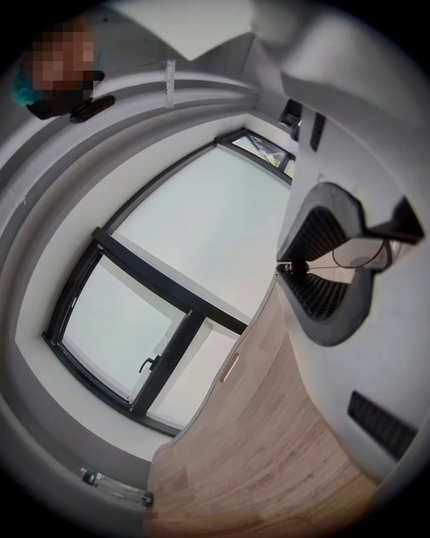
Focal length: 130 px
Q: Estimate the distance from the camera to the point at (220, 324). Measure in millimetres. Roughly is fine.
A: 689 mm
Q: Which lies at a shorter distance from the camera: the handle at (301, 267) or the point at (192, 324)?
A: The handle at (301, 267)
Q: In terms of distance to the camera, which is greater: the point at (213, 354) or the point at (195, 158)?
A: The point at (195, 158)
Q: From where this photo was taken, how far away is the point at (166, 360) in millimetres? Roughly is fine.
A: 629 mm
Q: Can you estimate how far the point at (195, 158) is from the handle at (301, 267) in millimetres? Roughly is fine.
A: 1570 mm
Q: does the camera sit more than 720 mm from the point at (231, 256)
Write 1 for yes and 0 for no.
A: 1
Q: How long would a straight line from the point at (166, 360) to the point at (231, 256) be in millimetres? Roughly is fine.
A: 809 mm
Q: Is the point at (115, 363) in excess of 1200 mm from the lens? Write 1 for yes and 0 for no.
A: 0
